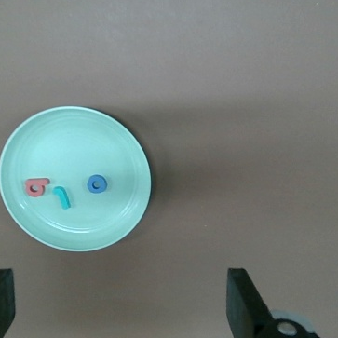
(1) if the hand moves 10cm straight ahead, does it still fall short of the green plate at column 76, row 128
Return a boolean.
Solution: True
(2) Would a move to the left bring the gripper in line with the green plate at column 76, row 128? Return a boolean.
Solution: True
